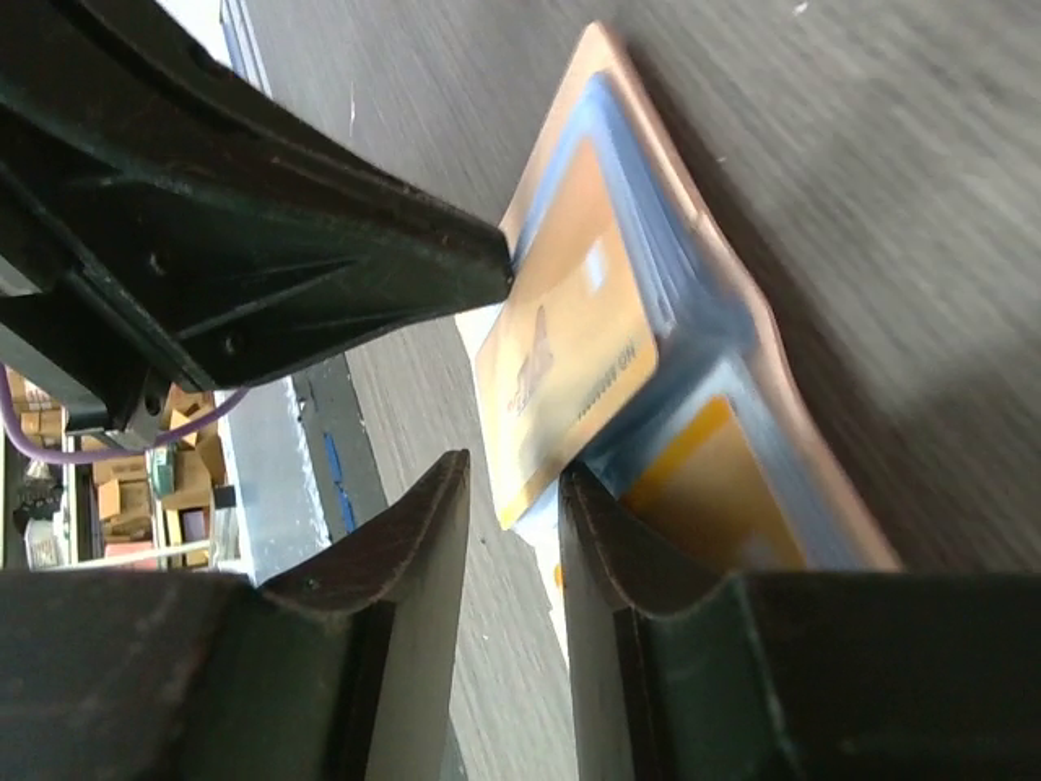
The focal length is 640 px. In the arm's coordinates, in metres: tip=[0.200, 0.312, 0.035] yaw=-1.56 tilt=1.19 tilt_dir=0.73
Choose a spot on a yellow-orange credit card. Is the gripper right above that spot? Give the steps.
Yellow-orange credit card: at (570, 350)
Where the gripper would land: (522, 465)
Offset right in the picture ≈ 0.019 m
Offset up in the picture ≈ 0.028 m
Picture right, in the arm's axes = (cos(yaw), sin(yaw)) = (cos(-1.56), sin(-1.56)) = (0.011, -1.000)
Picture up, in the arm's axes = (-sin(yaw), cos(yaw)) = (1.000, 0.011)
Move = offset right × picture right + offset up × picture up = 0.019 × (0.011, -1.000) + 0.028 × (1.000, 0.011) = (0.028, -0.019) m
Goal = tip + move = (0.200, 0.312) + (0.028, -0.019) = (0.228, 0.293) m
Distance to move = √(0.028² + (-0.019)²) = 0.034 m
Lined up (within 0.02 m)? 0.034 ≥ 0.02, so no
